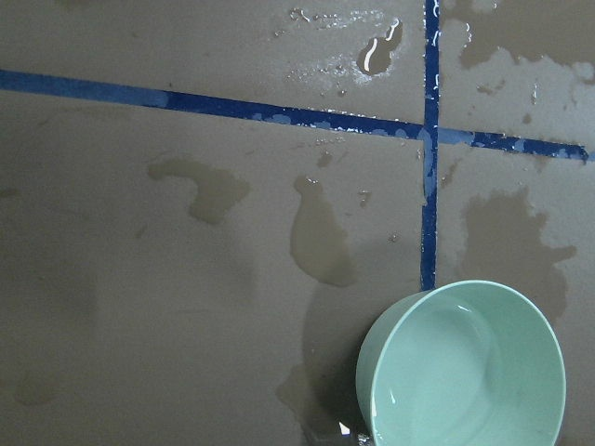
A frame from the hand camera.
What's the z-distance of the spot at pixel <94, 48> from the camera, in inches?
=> The camera is 8.6 inches from the spot at pixel <94, 48>.
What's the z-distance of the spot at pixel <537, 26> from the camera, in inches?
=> The camera is 11.7 inches from the spot at pixel <537, 26>.
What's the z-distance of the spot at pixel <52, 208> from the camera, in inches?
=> The camera is 8.3 inches from the spot at pixel <52, 208>.
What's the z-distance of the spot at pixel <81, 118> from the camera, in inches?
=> The camera is 8.5 inches from the spot at pixel <81, 118>.
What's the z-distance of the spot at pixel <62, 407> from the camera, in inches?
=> The camera is 8.3 inches from the spot at pixel <62, 407>.
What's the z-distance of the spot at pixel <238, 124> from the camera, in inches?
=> The camera is 9.4 inches from the spot at pixel <238, 124>.
